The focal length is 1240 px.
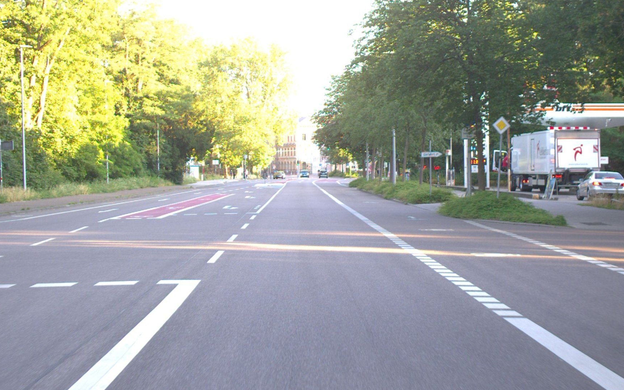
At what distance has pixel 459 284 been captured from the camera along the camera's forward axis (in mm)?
16513

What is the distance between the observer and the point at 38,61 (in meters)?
77.9

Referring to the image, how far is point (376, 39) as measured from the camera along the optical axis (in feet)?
137

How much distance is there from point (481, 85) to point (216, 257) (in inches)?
808

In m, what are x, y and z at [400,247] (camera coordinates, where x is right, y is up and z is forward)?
(1.74, -1.02, 24.17)

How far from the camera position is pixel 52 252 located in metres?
23.0

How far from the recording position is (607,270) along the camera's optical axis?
63.4ft

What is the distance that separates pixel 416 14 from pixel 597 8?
5774mm

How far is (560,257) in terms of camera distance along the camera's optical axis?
21893mm

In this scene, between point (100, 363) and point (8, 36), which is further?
point (8, 36)

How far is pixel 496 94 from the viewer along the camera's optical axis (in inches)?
1646

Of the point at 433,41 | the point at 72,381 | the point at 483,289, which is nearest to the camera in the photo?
the point at 72,381

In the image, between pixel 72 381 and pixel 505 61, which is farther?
pixel 505 61

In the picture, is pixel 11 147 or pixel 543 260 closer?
pixel 543 260

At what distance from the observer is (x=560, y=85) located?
41.7 m

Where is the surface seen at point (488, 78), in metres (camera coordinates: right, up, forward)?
(5.98, 3.92, 41.69)

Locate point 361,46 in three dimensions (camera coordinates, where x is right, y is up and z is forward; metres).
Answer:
(1.67, 4.98, 41.57)

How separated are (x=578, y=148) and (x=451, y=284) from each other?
55.5 m

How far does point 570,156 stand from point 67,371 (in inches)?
2474

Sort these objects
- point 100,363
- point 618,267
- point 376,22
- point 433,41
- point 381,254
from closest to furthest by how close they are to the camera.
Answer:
1. point 100,363
2. point 618,267
3. point 381,254
4. point 433,41
5. point 376,22

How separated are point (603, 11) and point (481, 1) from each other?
3870 millimetres

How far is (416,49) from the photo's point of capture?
37.6 m

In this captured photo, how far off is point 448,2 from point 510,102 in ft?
17.0
